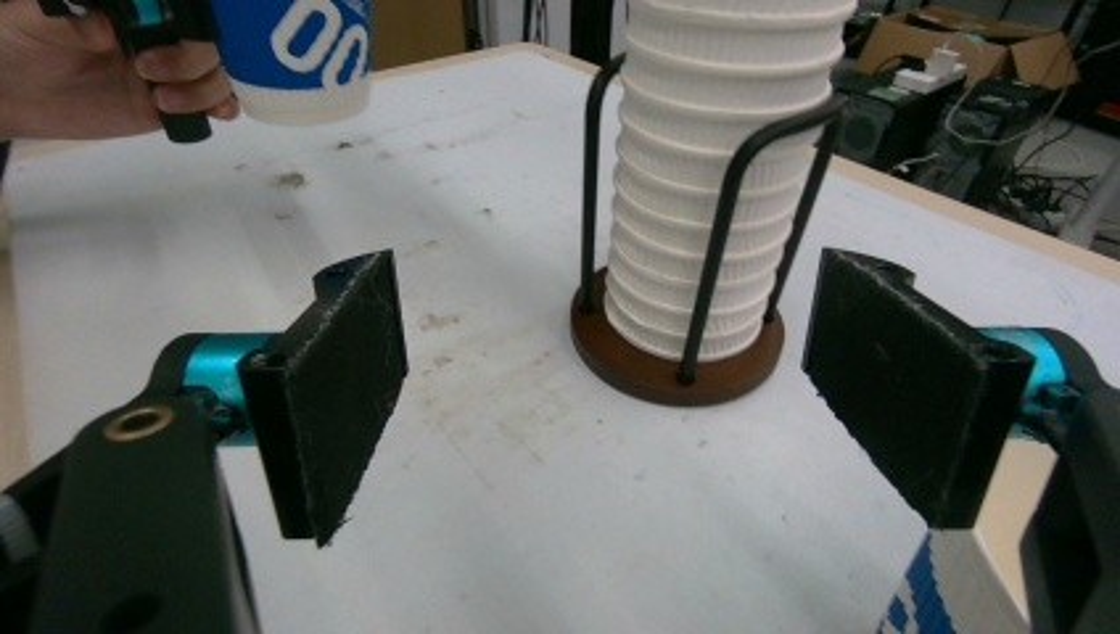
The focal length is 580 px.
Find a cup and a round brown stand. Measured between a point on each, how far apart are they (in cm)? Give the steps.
Cup: pixel (294, 43), depth ≈ 22.3 cm
Round brown stand: pixel (640, 373), depth ≈ 26.0 cm
Gap across the image ≈ 19.3 cm
Depth gap = 26.0 − 22.3 = 3.7 cm
Straight-line distance = √(gap across the image² + depth gap²) = √(19.3² + 3.7²) = 19.7 cm
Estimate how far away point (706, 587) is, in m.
0.197
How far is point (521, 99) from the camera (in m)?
0.559
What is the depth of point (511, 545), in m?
0.208
